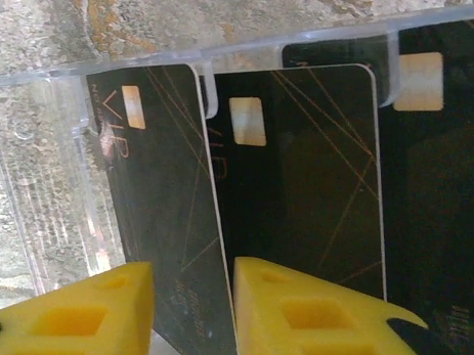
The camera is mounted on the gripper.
(1) How much do the fingers need to go left or right to get in line with the thin credit card at (448, 129), in centimeters?
Solution: Right 4.8 centimeters
(2) How far should you strafe to line up with the black VIP credit card at (145, 106), in centimeters?
Solution: Left 1.2 centimeters
(3) In the gripper's camera frame: up or down to point at the black VIP credit card at (145, 106)?
Solution: Up
(4) camera image wise should i go up or down to be aiming at the thin credit card at (448, 129)
Solution: Up
(5) At what distance from the camera does the black VIP credit card at (145, 106) appear, in centimeters?
Solution: 9.6 centimeters
(6) Report the depth value at the thin credit card at (448, 129). Measure in centimeters.
Solution: 7.5 centimeters
